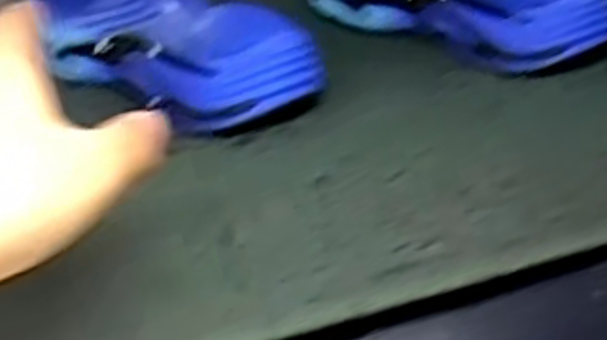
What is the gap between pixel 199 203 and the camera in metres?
0.436

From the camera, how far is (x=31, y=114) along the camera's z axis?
0.307 metres

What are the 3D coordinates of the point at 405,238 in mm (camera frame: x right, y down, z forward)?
(37, 25, 404)

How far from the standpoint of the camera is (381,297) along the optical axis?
0.377 meters

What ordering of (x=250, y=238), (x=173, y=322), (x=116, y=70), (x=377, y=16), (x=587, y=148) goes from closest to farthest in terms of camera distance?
(x=173, y=322) → (x=250, y=238) → (x=587, y=148) → (x=116, y=70) → (x=377, y=16)

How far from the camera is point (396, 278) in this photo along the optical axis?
1.269 feet

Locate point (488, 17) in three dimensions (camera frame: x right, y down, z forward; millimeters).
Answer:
(91, -75, 549)

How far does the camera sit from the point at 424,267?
39.1 centimetres

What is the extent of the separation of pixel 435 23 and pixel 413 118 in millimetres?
90

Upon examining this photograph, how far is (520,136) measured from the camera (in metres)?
0.473

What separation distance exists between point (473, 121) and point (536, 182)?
0.210 feet

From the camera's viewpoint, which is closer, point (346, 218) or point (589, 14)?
point (346, 218)

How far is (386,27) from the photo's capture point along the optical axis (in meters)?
0.585

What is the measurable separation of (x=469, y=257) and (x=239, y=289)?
3.28 inches

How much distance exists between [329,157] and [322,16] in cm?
17.1

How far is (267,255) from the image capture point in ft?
1.304

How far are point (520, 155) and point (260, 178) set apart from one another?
106 mm

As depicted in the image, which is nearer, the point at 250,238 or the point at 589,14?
the point at 250,238

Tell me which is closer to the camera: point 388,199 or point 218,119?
point 388,199

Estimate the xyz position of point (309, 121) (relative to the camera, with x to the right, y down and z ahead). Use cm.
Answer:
(0.3, -2.1, 49.8)

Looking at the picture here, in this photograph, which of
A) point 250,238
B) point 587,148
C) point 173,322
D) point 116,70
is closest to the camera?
point 173,322

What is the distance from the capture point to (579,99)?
505mm
